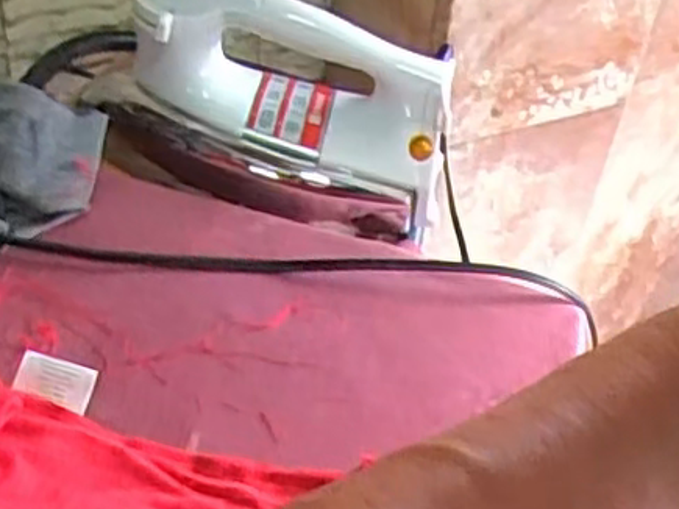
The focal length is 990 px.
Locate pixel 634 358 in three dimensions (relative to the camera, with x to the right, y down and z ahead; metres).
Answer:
(0.102, 0.036, 0.343)

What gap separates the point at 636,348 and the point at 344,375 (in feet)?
0.605

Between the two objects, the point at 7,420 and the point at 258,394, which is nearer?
the point at 7,420

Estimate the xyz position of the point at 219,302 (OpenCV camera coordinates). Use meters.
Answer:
(-0.063, 0.025, 0.513)

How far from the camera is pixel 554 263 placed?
94.1cm

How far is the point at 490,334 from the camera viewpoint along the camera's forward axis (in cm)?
54.1

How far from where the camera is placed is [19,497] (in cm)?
38.0

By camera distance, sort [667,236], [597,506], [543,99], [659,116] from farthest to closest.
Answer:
[667,236], [659,116], [543,99], [597,506]

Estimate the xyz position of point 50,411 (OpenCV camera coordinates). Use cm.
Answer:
(-12.1, 6.6, 41.1)

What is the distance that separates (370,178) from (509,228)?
0.305 meters

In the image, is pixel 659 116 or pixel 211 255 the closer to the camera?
pixel 211 255

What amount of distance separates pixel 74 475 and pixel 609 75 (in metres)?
0.562

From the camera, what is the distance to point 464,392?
0.506 m

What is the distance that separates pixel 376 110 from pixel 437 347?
15.6cm

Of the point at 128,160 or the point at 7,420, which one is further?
the point at 128,160

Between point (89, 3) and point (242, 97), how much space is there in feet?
0.571

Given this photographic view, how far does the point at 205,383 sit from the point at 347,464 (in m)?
0.080

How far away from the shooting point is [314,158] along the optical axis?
592 millimetres

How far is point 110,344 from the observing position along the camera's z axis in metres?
0.483

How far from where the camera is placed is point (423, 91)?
58.0 cm

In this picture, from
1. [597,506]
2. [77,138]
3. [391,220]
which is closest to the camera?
[597,506]

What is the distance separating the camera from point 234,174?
1.986ft

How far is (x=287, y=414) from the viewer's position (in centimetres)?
47.2
